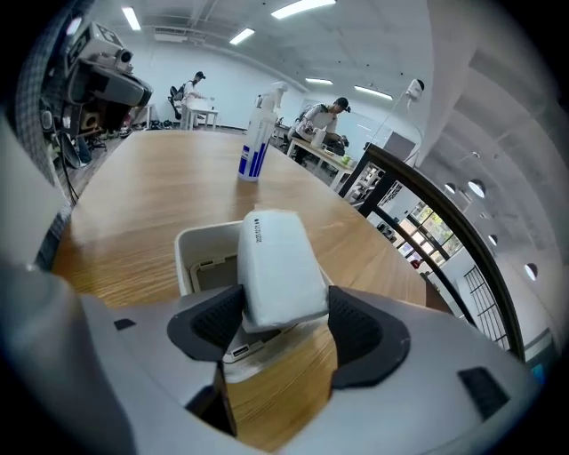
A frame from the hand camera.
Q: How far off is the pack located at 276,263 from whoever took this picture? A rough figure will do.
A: 9 centimetres.
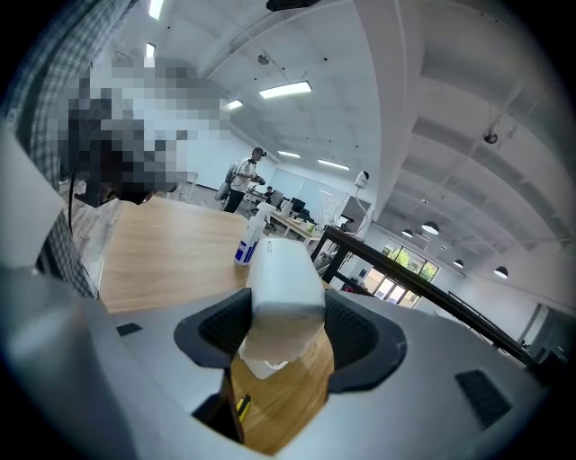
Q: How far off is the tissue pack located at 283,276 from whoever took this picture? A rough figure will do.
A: 10 centimetres.
